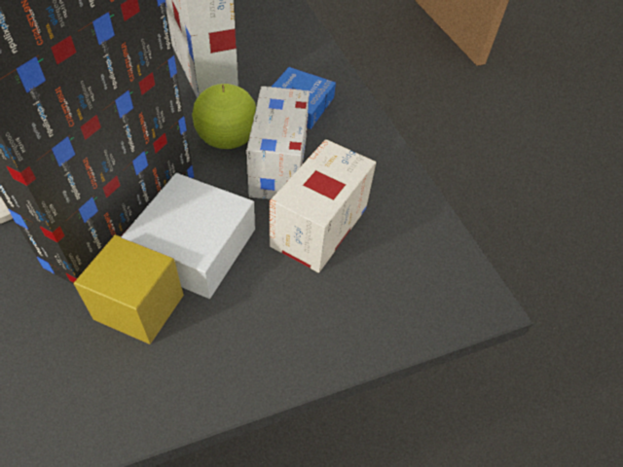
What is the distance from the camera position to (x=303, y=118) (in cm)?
61.9

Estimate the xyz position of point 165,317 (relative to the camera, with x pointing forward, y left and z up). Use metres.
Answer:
(0.524, 0.147, -0.085)

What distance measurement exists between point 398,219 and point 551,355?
2.976ft

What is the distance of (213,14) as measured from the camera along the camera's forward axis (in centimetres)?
65.3

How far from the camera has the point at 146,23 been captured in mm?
466

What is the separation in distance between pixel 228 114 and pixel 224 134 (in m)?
0.03

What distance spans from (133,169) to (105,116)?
80 millimetres

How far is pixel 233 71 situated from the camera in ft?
2.39

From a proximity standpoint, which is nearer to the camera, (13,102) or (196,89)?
(13,102)

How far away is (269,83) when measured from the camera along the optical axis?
0.79 m

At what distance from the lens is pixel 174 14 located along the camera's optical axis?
728 mm

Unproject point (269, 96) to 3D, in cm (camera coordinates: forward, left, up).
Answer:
(64.0, 5.2, 17.0)

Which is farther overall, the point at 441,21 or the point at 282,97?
the point at 441,21

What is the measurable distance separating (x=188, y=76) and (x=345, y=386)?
518 millimetres

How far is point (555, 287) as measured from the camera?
1.45m

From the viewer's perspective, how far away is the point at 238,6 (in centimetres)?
92.2

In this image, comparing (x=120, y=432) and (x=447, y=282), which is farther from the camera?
(x=447, y=282)
